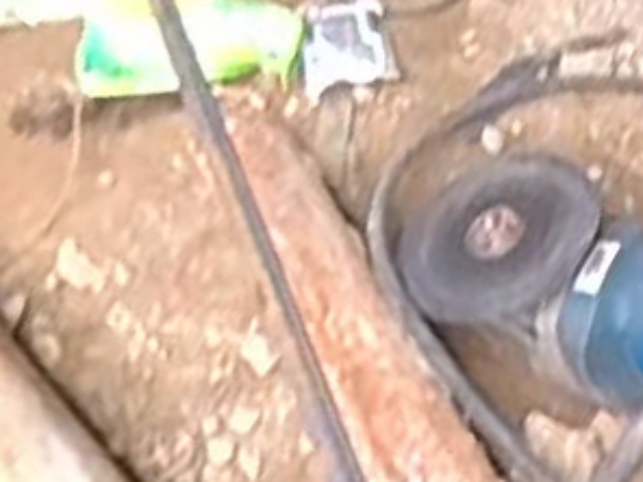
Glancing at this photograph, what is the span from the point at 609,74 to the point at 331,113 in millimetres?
157

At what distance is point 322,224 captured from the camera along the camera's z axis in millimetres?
638

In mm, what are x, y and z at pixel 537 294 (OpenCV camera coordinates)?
(94, 24, 591)

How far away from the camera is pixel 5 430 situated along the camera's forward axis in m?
0.605

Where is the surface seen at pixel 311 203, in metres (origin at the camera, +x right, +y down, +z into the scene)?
(-0.004, -0.018, 0.646)

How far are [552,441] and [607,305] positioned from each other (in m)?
0.071

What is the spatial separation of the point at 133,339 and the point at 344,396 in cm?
14.0

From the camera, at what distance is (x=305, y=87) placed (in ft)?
2.494

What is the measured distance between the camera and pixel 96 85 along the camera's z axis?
0.764 meters

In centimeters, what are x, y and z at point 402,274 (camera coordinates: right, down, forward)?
(3.8, 1.6, 63.0)

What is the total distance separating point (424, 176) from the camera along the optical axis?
0.721 m

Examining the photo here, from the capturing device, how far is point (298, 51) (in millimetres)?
768

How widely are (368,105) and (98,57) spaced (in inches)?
5.96

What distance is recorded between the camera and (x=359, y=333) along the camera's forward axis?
0.604 m

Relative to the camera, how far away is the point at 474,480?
1.855 ft

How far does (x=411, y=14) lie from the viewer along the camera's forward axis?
30.79 inches
